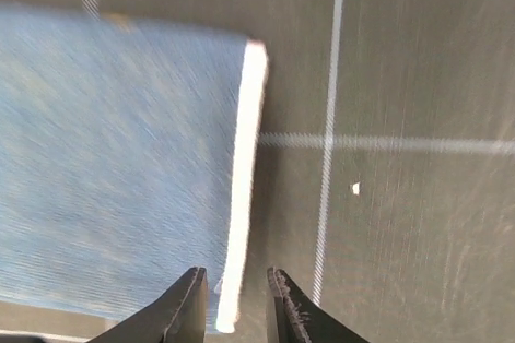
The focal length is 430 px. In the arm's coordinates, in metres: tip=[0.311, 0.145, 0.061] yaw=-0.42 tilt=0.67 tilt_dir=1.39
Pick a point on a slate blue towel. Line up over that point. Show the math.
Slate blue towel: pixel (73, 149)
Spot straight below the gripper: (255, 242)
Gap right in the image ≈ -0.085 m
Gap up in the image ≈ 0.042 m
Image right, in the arm's axes = (cos(yaw), sin(yaw)) = (cos(-0.42), sin(-0.42)) = (0.913, -0.408)
Image up, in the arm's axes = (-sin(yaw), cos(yaw)) = (0.408, 0.913)
Move = gap right × image right + gap up × image up = -0.085 × (0.913, -0.408) + 0.042 × (0.408, 0.913) = (-0.060, 0.073) m
Goal = tip + move = (0.311, 0.145) + (-0.060, 0.073) = (0.251, 0.218) m
Distance to move = √((-0.060)² + 0.073²) = 0.094 m
Lined up before the move (within 0.02 m)? 0.094 ≥ 0.02, so no
